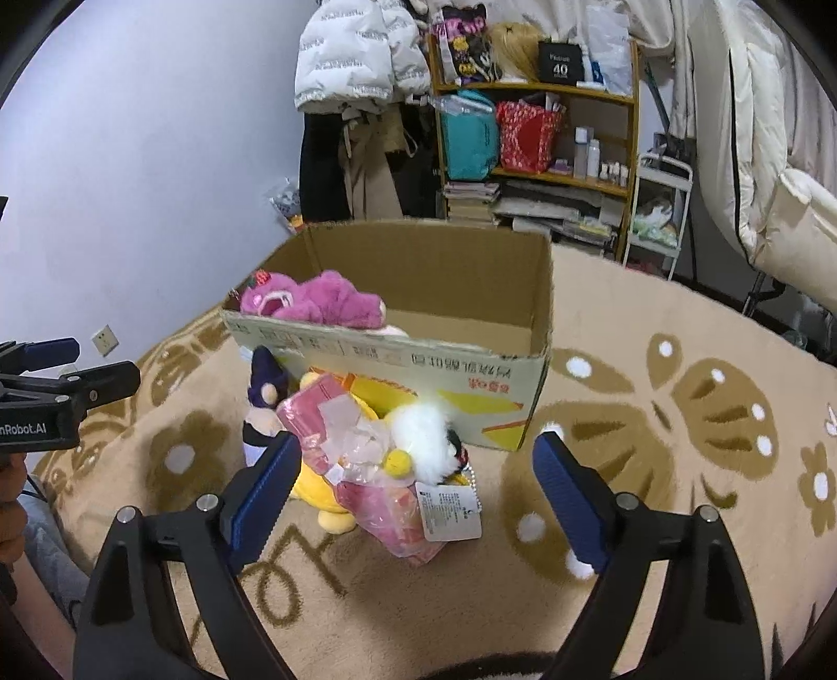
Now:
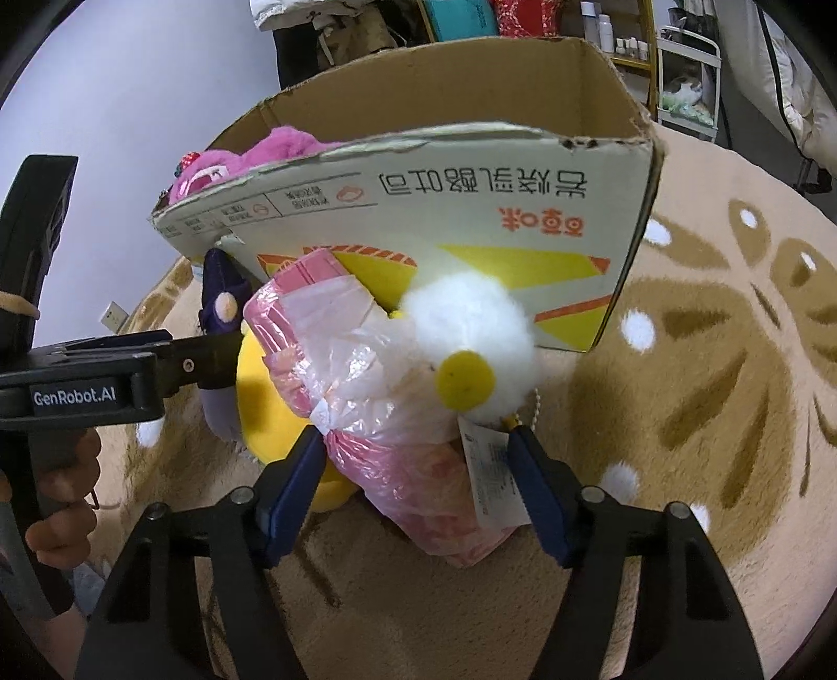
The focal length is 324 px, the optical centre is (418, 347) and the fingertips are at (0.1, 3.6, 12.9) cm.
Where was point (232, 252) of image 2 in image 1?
[284, 357]
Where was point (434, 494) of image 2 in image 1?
[400, 515]
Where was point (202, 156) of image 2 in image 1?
[273, 279]
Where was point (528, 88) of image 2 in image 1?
[501, 268]
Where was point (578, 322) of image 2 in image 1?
[507, 433]
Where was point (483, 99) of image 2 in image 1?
[468, 267]
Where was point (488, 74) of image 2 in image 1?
[475, 254]
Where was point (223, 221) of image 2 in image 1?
[295, 342]
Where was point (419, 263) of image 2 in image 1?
[419, 395]
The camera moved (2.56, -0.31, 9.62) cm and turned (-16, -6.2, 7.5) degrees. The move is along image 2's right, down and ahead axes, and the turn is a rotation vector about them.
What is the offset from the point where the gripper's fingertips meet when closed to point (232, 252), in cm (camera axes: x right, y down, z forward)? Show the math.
In image 1: (284, 357)
Lens distortion: too large to triangulate
Depth ≈ 13.8 cm
Right of the camera ≈ -9.3 cm
Down from the camera ≈ -4.7 cm
Offset = (right, down, depth) - fingertips = (-9.3, -4.7, 13.8) - (0.1, 3.6, 12.9) = (-9.4, -8.3, 0.9) cm
Between the fingers? no
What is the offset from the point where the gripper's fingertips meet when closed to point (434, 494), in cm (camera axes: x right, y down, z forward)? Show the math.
In image 1: (400, 515)
Lens distortion: too large to triangulate
Depth ≈ 10.4 cm
Right of the camera ≈ 0.6 cm
Down from the camera ≈ 5.1 cm
Offset = (right, down, depth) - fingertips = (0.6, 5.1, 10.4) - (0.1, 3.6, 12.9) = (0.5, 1.5, -2.5) cm
Between the fingers? maybe
